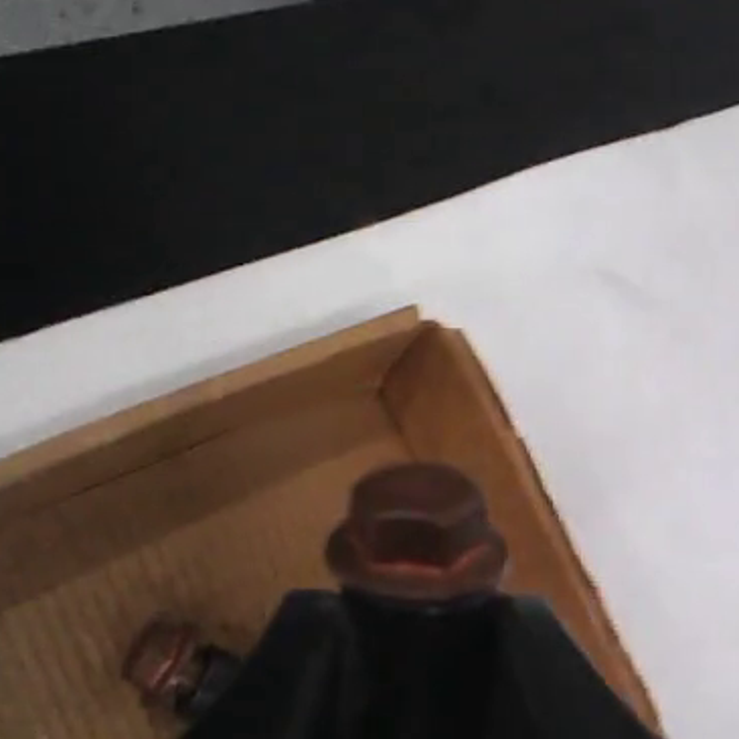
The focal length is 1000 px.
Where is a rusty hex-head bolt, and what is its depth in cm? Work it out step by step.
Location: (416, 537)
Endpoints: (417, 462), (417, 598)
Size in the image = 598 - 462 = 136 px
Physical size ≈ 1.5 cm
Depth = focal length · physical size / size in the image = 1000 · 1.5 / 136 = 11.0 cm
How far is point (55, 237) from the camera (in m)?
0.24
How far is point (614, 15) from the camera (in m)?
0.33
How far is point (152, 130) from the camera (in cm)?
25.6
